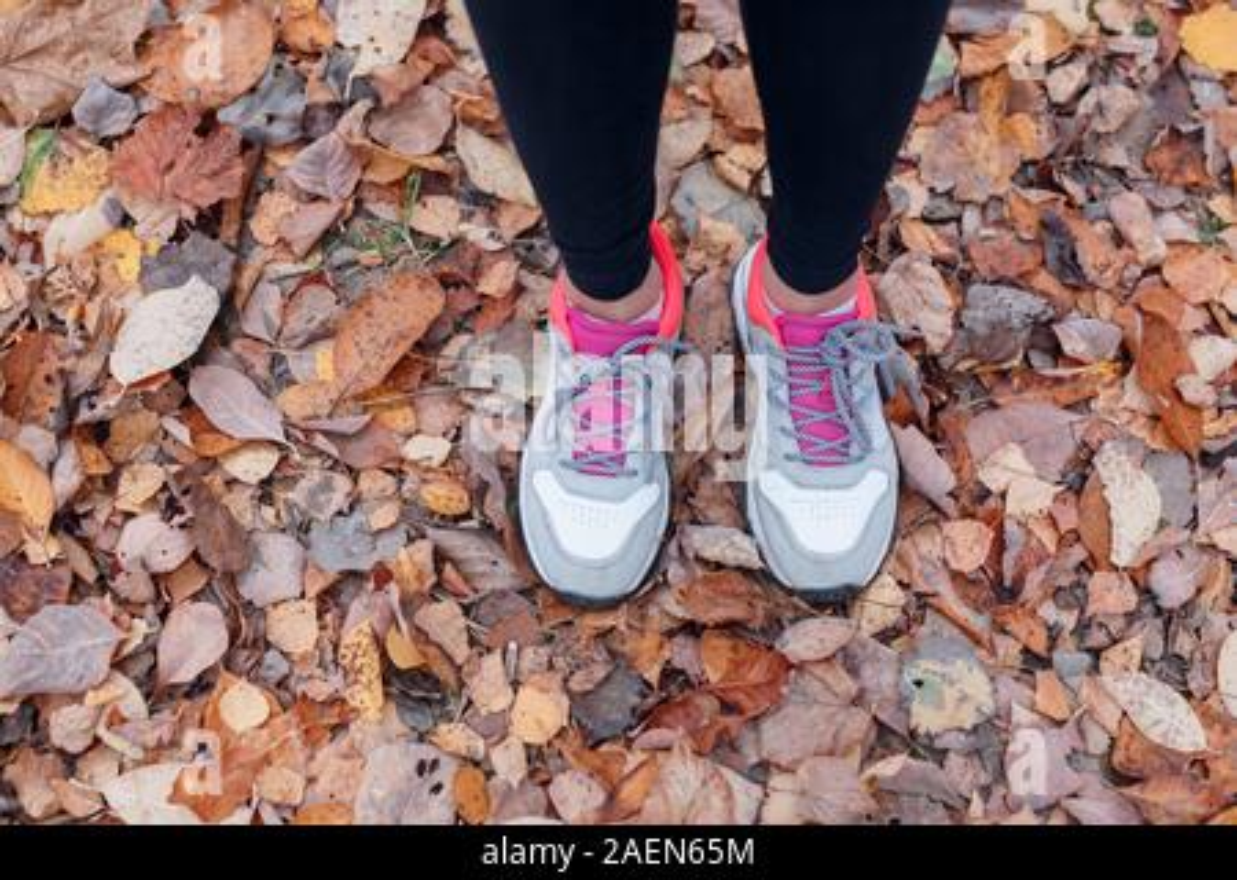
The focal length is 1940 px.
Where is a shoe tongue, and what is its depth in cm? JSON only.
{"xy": [606, 391], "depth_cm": 123.2}
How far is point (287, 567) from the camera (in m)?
1.232
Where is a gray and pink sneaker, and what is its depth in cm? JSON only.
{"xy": [603, 446], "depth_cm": 123.0}
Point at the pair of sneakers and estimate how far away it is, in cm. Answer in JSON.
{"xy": [784, 444], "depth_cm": 123.6}
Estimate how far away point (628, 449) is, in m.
1.229
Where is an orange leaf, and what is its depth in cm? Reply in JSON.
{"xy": [1164, 378], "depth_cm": 127.5}
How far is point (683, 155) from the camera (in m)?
1.355
